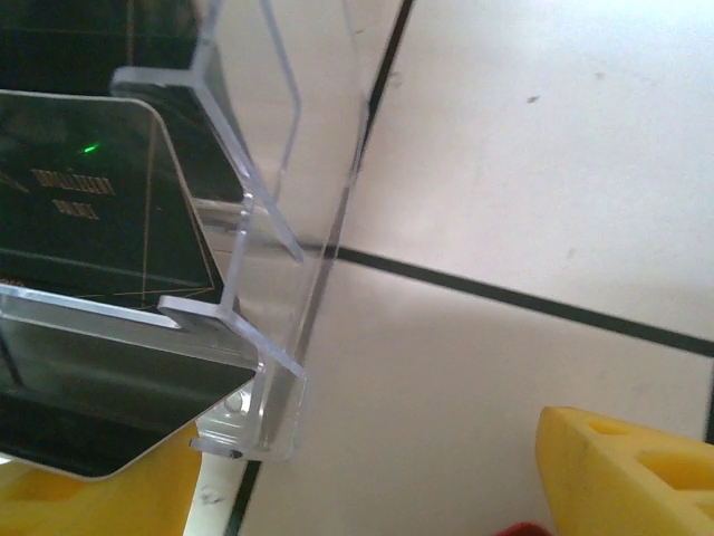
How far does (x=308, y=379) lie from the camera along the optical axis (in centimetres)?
11.6

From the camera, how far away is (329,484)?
109mm

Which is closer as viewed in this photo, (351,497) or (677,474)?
(677,474)

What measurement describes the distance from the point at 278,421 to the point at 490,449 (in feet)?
0.175

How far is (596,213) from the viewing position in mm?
114

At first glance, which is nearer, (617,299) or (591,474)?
(591,474)

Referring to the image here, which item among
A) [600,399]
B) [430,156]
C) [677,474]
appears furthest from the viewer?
[430,156]

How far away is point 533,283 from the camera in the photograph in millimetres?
112

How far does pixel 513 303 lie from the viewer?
11.2 cm

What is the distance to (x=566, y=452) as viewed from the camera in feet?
0.264

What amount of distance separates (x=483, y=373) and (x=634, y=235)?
0.052 m

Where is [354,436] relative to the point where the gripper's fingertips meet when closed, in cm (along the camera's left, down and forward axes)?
(0.3, 0.7, 1.8)

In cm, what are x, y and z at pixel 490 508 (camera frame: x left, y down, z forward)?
(-3.1, 5.5, 10.2)

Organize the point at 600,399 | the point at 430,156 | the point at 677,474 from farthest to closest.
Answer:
the point at 430,156 > the point at 600,399 > the point at 677,474

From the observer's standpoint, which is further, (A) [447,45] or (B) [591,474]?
(A) [447,45]

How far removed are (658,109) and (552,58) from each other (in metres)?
0.032

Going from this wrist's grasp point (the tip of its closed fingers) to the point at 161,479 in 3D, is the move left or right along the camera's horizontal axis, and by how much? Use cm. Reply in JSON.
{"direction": "left", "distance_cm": 3.7}

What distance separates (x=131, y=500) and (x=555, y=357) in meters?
0.094

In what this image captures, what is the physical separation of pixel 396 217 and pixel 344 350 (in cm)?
3.9

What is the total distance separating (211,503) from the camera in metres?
0.113

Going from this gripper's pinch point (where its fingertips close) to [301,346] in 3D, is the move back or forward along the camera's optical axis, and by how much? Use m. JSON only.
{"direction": "forward", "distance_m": 0.025}

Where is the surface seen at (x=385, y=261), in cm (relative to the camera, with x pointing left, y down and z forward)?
(-0.8, -0.3, 12.0)

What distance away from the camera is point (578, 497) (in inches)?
3.01

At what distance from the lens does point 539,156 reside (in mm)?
120

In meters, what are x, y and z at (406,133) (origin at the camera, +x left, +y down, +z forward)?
(-0.015, -0.041, 0.129)

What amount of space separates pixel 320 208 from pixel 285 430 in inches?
2.36

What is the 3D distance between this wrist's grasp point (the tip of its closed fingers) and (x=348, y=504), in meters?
0.026
